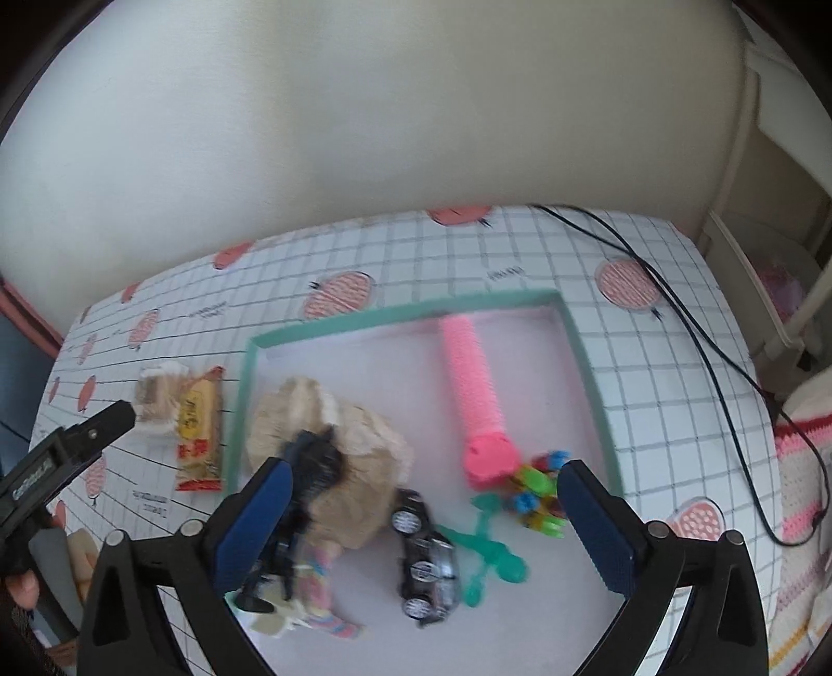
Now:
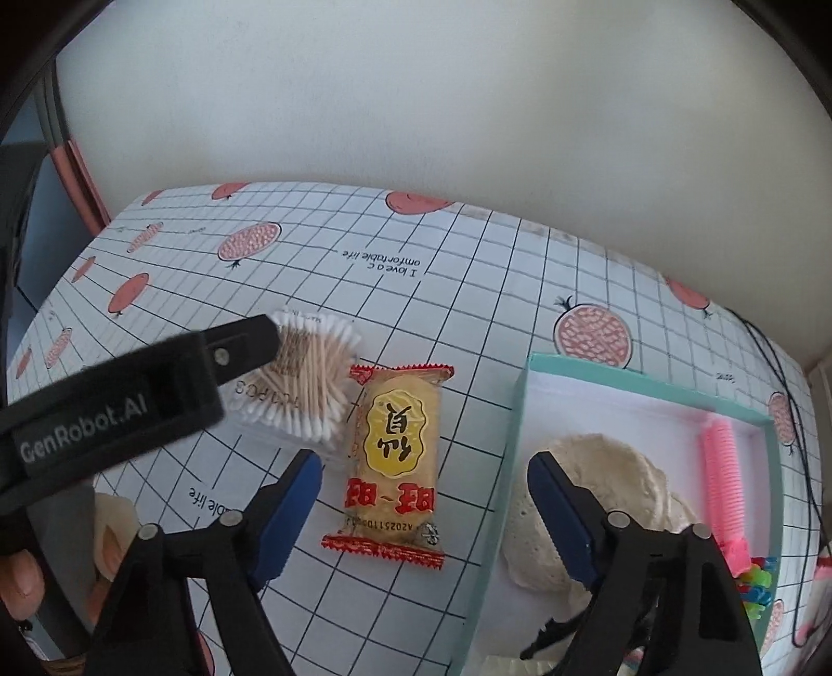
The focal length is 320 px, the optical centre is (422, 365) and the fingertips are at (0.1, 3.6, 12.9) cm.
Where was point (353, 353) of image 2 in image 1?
[186, 378]
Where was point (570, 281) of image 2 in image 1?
[324, 263]
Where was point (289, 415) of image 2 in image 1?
[156, 424]
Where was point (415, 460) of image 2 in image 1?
[198, 426]
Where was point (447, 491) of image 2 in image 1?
[223, 441]
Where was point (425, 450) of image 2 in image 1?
[203, 419]
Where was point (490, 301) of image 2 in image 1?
[262, 309]
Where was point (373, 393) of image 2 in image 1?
[185, 396]
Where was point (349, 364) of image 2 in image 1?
[183, 385]
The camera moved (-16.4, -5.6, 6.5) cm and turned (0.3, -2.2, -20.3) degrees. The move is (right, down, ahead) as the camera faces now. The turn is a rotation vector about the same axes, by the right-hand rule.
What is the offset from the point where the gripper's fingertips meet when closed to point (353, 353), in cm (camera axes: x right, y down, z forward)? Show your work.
Same point in image 1: (186, 378)
Lens distortion: too large to triangulate
Estimated depth ≈ 18.6 cm
Right of the camera = (x - centre x) * depth / focal length = (353 - 422) * 18.6 / 320 = -4.0 cm
Down from the camera = (y - centre y) * depth / focal length = (353 - 365) * 18.6 / 320 = -0.7 cm
From the fingertips = (right, down, depth) - fingertips = (-4.0, -0.7, 18.6) - (0.1, 3.6, 12.9) = (-4.1, -4.3, 5.7) cm
Between the fingers? no
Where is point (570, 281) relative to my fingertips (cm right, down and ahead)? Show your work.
Same point in image 1: (324, 263)
Lens distortion: too large to triangulate
Estimated depth ≈ 23.3 cm
Right of the camera ≈ 12.0 cm
Down from the camera ≈ -6.9 cm
From the fingertips = (right, down, depth) - fingertips = (12.0, -6.9, 23.3) - (0.1, 3.6, 12.9) = (11.9, -10.5, 10.4) cm
Between the fingers? no
